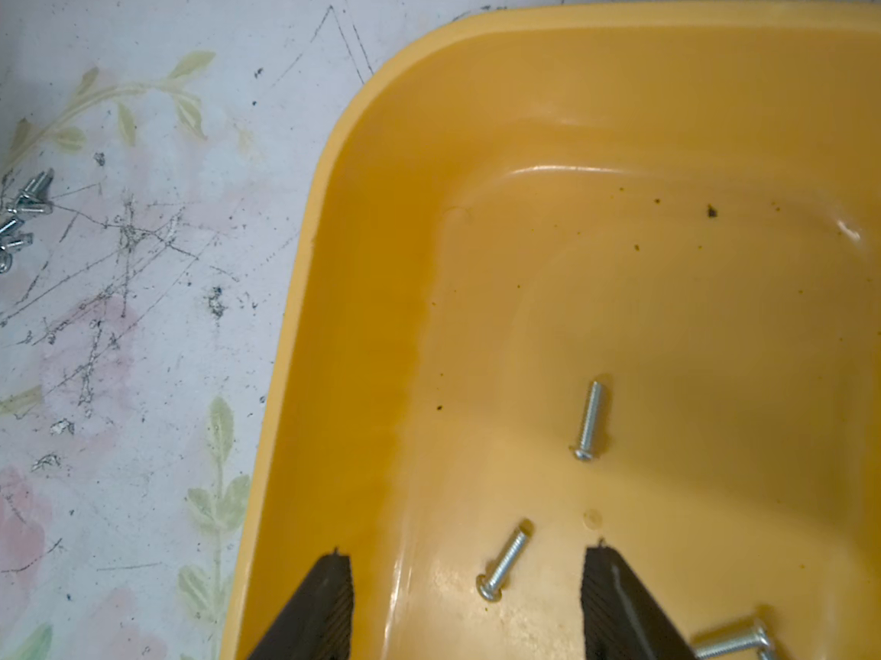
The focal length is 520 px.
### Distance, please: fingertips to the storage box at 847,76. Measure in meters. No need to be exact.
0.12

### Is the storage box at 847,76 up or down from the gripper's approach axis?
up

